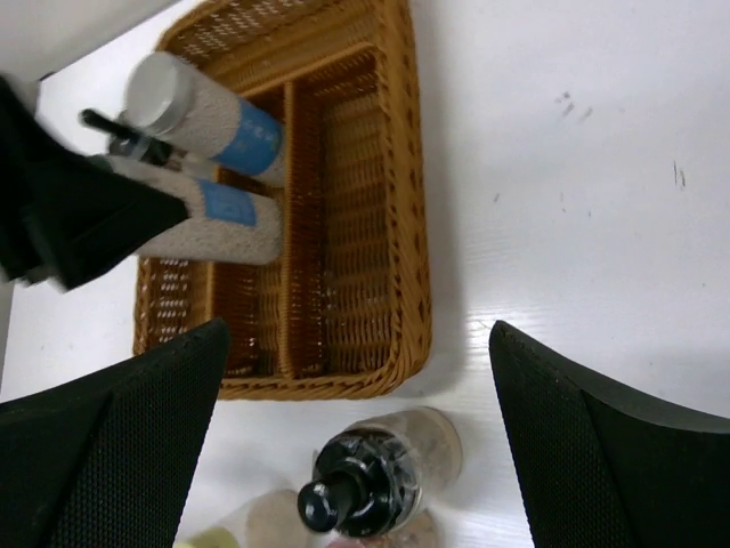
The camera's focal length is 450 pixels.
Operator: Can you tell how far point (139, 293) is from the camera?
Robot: 0.439 m.
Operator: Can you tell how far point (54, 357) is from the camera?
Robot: 0.603 m.
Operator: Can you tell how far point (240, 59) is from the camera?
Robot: 0.497 m.
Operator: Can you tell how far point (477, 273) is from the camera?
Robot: 0.341 m.
